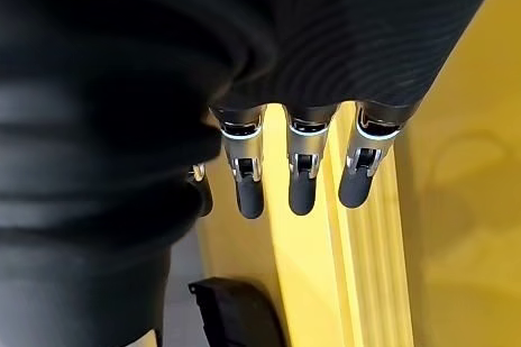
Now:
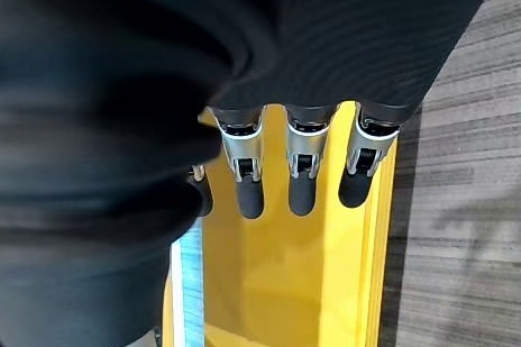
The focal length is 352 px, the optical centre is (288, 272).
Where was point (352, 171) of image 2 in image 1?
on the gripper
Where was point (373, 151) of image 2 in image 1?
on the gripper
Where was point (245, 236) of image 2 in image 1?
[423, 243]
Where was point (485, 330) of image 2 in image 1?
out of view
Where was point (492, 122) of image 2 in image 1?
out of view
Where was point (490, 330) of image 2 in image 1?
out of view
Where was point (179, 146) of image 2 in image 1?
on the gripper
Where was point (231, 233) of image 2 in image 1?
[404, 241]
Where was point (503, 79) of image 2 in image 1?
out of view
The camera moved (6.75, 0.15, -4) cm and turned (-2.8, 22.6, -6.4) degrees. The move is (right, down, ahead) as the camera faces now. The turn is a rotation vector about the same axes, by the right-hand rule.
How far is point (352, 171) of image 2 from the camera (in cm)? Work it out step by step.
Match in image 1: it moves with the camera, so can't triangulate
Depth by eye ~ 15.4 cm
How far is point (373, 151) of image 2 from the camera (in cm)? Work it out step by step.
Match in image 1: it moves with the camera, so can't triangulate
Depth by eye ~ 13.6 cm
